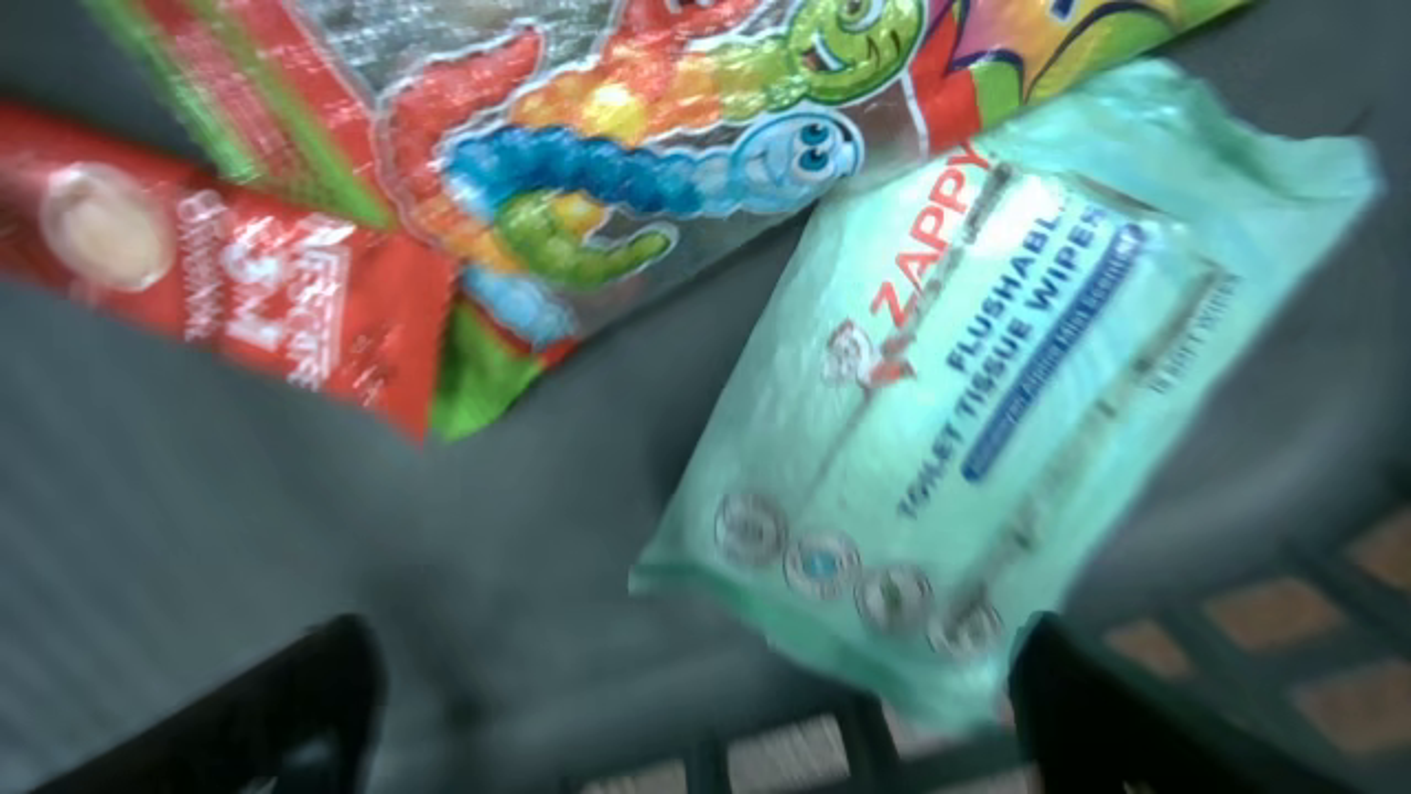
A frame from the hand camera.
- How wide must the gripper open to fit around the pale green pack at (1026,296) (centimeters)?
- 7.3 centimeters
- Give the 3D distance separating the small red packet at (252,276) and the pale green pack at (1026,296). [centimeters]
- 12.3 centimeters
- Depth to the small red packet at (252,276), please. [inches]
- 4.4 inches
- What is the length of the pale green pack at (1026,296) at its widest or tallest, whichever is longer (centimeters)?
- 12.0 centimeters
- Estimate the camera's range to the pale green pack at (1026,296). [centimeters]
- 11.6 centimeters
